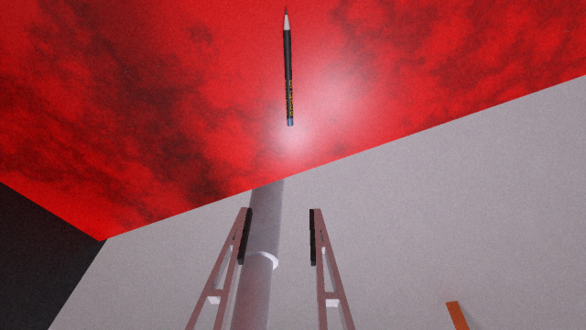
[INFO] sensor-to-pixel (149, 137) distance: 385 mm
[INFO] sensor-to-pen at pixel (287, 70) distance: 306 mm
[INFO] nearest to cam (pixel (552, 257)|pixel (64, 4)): pixel (64, 4)
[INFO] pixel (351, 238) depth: 1923 mm
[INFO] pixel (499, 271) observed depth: 2178 mm
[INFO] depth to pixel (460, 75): 314 mm
